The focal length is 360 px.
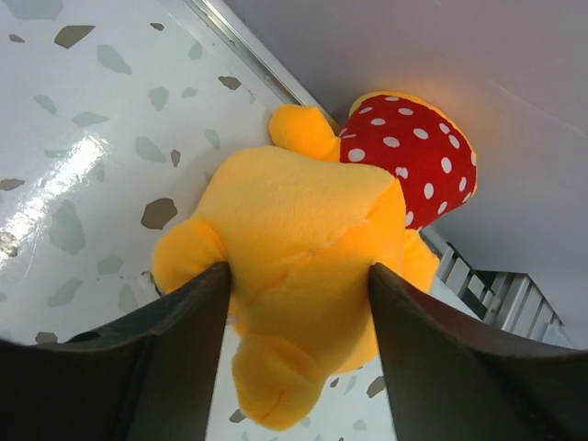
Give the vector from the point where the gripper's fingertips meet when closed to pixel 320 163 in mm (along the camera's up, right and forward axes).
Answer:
(46, 10, 13)

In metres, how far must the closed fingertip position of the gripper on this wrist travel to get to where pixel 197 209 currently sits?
0.049

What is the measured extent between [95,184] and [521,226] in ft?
0.955

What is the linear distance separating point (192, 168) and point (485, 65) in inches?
6.36

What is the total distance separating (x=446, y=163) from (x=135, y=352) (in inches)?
7.24

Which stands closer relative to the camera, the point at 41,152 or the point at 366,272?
the point at 366,272

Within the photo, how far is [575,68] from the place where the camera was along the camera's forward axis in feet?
0.528

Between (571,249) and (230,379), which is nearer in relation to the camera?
(230,379)

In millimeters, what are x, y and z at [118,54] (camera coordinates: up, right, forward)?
(84, -90, 176)

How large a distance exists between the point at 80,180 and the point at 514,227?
29.7 centimetres

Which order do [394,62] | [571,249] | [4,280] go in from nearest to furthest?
[4,280] → [394,62] → [571,249]

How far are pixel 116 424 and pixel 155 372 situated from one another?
0.013 meters

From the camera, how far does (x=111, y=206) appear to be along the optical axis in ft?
0.579

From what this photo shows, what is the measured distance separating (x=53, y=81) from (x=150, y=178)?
59 millimetres

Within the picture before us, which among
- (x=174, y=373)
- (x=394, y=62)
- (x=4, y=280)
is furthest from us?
(x=394, y=62)

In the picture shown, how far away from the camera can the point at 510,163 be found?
0.750 ft

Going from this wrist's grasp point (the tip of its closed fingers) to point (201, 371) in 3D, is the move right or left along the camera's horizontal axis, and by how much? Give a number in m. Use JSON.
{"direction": "left", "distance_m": 0.029}

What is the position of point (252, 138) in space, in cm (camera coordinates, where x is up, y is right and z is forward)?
(5.1, -2.9, 21.2)

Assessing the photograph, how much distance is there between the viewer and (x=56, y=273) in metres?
0.166

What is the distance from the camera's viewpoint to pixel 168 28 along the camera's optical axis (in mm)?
187

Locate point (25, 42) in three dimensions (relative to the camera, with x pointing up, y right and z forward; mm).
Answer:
(81, -122, 157)

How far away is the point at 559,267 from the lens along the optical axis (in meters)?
0.298

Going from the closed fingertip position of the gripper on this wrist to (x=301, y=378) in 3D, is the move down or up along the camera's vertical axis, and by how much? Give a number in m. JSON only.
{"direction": "down", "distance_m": 0.040}

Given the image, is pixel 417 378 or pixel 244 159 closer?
pixel 417 378

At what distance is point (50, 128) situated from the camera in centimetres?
16.3

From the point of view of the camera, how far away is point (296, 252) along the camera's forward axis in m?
0.136

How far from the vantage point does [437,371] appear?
7.5 cm
